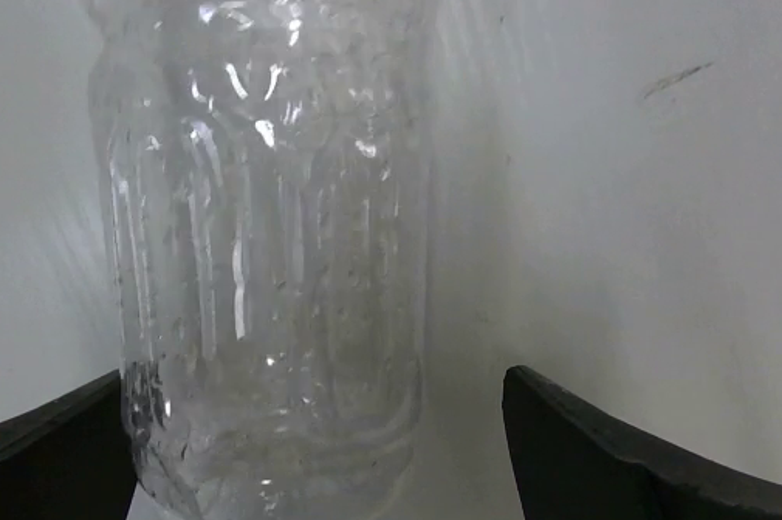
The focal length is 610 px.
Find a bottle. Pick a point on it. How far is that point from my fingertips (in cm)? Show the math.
Where the fingertips would meet: pixel (325, 378), depth ≈ 14.9 cm
Bottle: pixel (254, 92), depth ≈ 14.0 cm
Forward = object depth - fingertip depth = 14.0 - 14.9 = -0.9 cm
Right of the fingertips ≈ -1.6 cm
Down from the fingertips ≈ -6.7 cm
Distance = √(forward² + right² + down²) = √((-0.9)² + (-1.6)² + (-6.7)²) = 6.9 cm
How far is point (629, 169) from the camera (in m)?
0.150
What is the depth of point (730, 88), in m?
0.145
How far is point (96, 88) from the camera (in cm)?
14.8
